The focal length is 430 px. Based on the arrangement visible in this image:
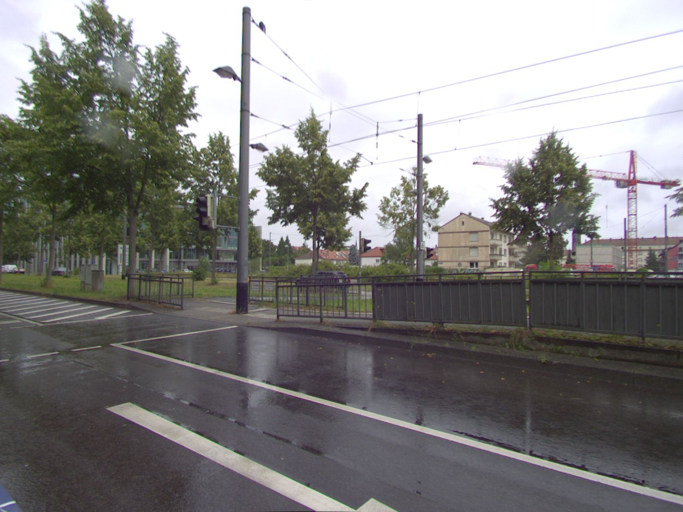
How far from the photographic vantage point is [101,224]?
43013 millimetres

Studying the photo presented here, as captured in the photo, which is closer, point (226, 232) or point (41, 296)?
point (41, 296)

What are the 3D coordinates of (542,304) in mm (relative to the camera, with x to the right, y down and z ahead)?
(3059, 717, 6782)

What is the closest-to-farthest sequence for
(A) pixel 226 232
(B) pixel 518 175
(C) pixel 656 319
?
(C) pixel 656 319
(B) pixel 518 175
(A) pixel 226 232

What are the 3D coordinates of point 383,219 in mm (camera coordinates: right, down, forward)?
(3539, -3054, 36880)

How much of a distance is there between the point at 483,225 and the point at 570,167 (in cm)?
5635

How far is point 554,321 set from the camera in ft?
21.7

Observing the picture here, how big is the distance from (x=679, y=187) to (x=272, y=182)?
21.8 meters

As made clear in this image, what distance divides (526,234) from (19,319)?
28.2m

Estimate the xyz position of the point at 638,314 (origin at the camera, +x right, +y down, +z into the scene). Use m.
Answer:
(4.01, 0.77, 6.10)

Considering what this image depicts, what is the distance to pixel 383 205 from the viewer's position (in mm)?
36053

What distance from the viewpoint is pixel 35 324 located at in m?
8.81

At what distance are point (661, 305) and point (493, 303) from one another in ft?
6.98

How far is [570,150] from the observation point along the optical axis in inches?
1101

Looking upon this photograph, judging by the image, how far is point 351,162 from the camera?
77.5ft

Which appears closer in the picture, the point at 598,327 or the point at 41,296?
the point at 598,327

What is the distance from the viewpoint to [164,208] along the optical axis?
1454 inches

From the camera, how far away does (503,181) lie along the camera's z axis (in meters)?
29.5

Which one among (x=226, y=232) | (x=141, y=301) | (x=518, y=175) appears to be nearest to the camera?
(x=141, y=301)

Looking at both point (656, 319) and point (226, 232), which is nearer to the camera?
point (656, 319)

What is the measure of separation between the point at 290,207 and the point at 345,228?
14997 mm

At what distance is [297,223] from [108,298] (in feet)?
92.7

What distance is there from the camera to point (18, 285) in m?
20.7
